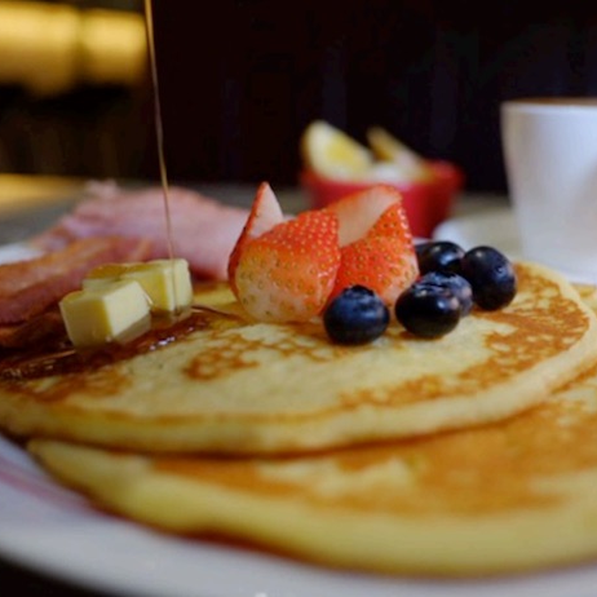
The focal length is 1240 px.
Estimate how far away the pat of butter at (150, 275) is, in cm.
34.5
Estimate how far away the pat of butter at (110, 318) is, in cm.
32.3
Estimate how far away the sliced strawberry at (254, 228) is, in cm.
35.7
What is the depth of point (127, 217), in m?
0.468
